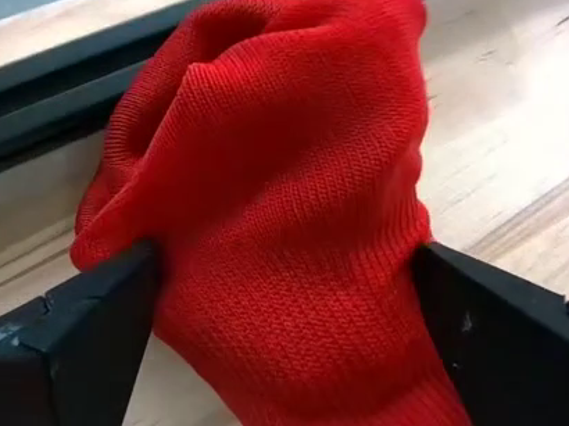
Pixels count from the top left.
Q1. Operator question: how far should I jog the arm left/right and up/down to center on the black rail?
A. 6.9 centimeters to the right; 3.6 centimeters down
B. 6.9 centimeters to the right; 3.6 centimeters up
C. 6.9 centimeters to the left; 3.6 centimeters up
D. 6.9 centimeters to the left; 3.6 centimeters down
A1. C.

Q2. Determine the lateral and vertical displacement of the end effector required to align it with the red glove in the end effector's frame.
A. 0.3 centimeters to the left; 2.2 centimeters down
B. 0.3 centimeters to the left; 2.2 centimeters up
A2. B.

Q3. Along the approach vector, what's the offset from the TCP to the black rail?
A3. 1.4 centimeters

